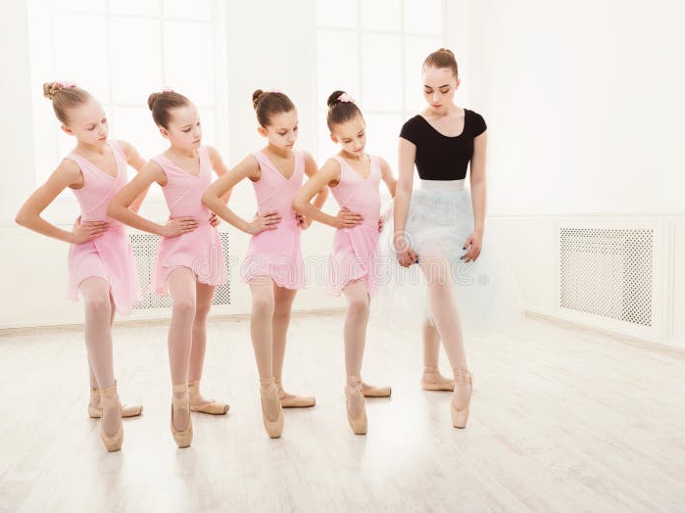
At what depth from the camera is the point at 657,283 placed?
2.88 m

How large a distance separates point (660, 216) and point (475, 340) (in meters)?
1.12

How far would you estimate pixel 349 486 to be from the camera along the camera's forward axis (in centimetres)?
146

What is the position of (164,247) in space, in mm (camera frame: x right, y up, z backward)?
(-590, 31, -1870)

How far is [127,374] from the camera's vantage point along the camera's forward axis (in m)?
2.61

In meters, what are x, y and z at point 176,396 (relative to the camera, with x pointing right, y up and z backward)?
(-0.51, -0.43, -1.74)

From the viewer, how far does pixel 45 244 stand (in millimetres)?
3634

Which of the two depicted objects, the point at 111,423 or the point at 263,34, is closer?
the point at 111,423

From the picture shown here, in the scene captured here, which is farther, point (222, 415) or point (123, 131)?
point (123, 131)

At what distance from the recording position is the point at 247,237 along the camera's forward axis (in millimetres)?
3927

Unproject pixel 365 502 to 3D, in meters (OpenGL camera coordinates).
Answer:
(0.05, -0.60, -1.37)

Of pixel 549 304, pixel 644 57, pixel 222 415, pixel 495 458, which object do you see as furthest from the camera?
pixel 549 304

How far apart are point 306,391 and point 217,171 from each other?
3.12 feet

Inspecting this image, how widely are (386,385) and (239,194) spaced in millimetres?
2046

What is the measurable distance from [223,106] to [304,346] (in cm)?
194

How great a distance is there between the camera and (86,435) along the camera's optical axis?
188 centimetres

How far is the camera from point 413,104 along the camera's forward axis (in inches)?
180

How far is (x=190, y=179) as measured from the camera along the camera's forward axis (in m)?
1.87

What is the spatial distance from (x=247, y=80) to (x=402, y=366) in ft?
7.60

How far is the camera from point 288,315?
213cm

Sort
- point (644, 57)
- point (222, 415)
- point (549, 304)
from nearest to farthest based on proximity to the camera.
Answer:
1. point (222, 415)
2. point (644, 57)
3. point (549, 304)

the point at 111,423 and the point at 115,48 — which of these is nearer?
the point at 111,423

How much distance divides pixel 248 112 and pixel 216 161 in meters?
1.95
